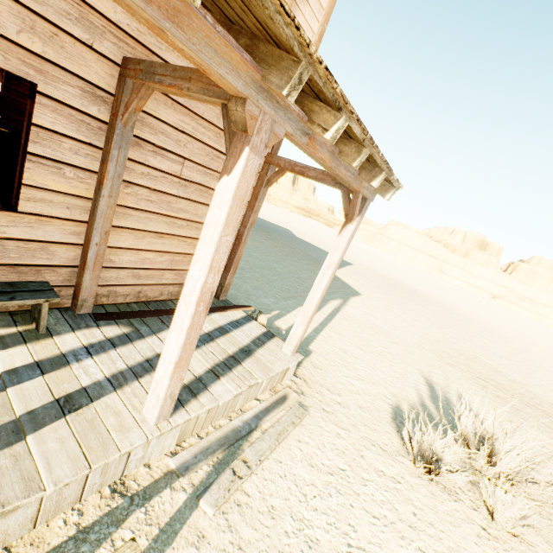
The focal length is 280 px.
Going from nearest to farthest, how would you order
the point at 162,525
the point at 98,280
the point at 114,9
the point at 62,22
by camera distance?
1. the point at 162,525
2. the point at 62,22
3. the point at 114,9
4. the point at 98,280

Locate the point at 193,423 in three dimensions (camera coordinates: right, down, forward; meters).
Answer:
(-0.85, 1.52, 2.85)

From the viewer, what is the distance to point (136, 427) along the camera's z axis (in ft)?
7.59

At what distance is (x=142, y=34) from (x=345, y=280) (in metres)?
14.2

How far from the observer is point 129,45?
2660mm

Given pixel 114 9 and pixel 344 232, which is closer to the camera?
pixel 114 9

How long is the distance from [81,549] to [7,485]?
2.21 feet

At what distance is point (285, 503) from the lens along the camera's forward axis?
2668mm

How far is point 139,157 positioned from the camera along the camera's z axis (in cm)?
320

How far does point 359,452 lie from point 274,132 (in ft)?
13.0

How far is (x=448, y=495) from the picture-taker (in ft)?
11.8

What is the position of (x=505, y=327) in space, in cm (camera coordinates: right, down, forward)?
(2218, 499, 2683)

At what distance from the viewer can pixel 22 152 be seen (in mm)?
2533

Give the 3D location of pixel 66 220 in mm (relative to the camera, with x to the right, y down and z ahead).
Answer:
(-2235, -592, 2938)

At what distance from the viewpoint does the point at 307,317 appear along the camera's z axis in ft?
13.9

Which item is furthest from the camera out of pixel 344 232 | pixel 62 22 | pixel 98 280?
pixel 344 232

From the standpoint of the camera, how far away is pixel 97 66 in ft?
8.39

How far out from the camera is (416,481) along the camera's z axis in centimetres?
361

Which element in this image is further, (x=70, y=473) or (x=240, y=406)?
(x=240, y=406)

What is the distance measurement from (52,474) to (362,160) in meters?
3.37

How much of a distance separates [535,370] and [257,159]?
1810cm

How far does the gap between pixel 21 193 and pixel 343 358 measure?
5.89 m

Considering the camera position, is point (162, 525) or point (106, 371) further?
point (106, 371)
